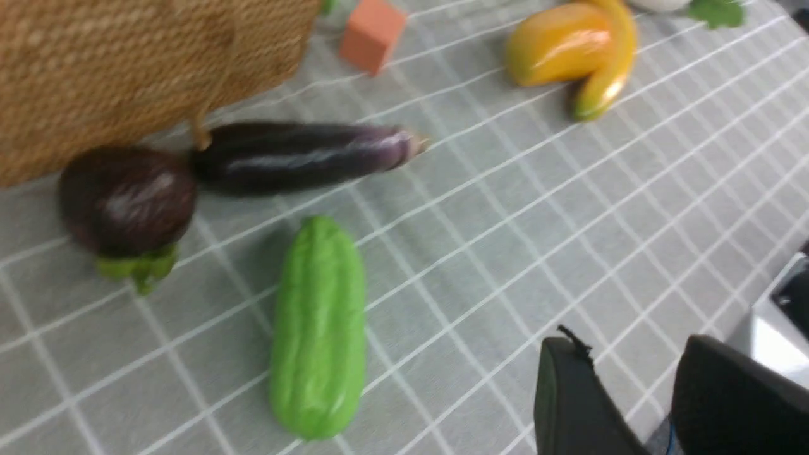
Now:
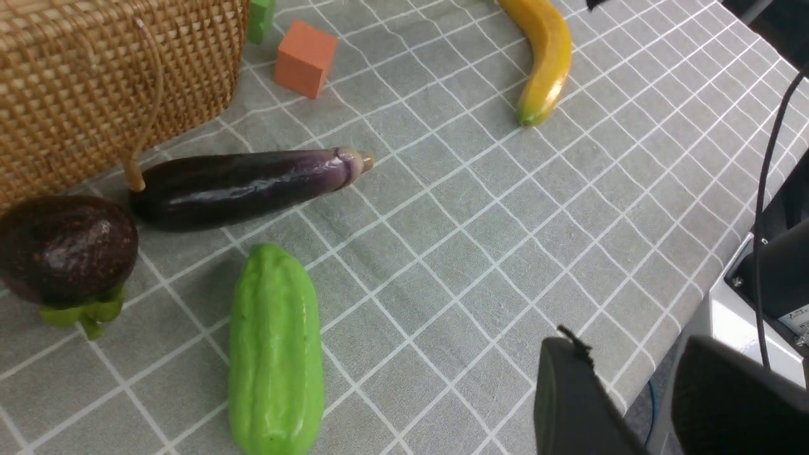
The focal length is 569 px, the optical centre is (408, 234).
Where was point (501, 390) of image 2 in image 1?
hidden
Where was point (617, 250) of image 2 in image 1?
[663, 257]
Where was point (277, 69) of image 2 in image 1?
[344, 42]
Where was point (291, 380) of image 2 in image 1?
[336, 354]
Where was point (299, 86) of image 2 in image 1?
[363, 61]
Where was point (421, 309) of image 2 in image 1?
[463, 298]
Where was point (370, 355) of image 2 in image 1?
[409, 338]
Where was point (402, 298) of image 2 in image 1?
[445, 285]
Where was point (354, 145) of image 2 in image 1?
[410, 126]
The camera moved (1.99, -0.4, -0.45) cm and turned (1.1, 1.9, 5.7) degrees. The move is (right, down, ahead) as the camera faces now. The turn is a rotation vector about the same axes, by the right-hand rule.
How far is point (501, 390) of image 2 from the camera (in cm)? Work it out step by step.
In image 1: hidden, so can't triangulate
Depth by eye ≈ 37.6 cm
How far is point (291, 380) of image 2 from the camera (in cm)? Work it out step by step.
In image 1: (336, 354)
Lens distortion: small
Without the rotation = (336, 354) rotated by (-1.1, -1.9, -5.7) degrees = (329, 374)
Parallax in x = 329 - 291 = 38 px
Pixels from centre = 329 - 408 = -79 px
Depth = (focal length * move right - pixels from centre * move ahead) / parallax = (569 * 1.99 - (-79) * (-0.45)) / 38 = (1132.31 - 35.55) / 38 = 1096.76 / 38 = 28.9 cm
